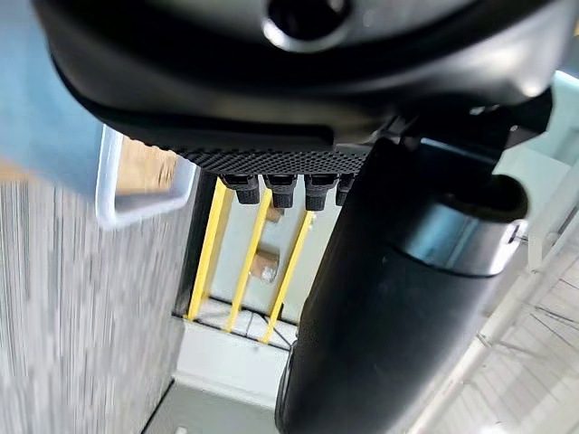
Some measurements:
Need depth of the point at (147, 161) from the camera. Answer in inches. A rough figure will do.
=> Roughly 25 inches
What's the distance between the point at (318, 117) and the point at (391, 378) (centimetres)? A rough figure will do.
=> Roughly 6 centimetres
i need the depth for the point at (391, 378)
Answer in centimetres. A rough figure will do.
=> Roughly 6 centimetres
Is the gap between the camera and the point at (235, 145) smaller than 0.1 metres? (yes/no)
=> Yes
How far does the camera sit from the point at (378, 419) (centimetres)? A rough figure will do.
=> Roughly 7 centimetres
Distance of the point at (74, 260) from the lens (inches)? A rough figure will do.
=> Roughly 42 inches
